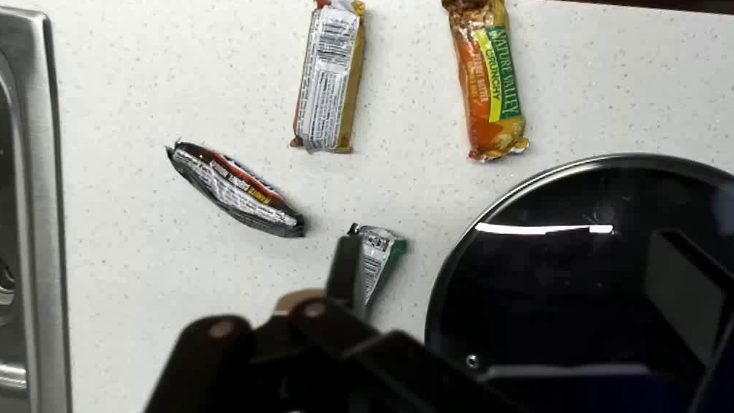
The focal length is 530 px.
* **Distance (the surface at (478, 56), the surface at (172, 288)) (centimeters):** 33.6
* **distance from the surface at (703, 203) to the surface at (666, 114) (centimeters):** 7.2
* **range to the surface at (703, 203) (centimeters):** 37.7
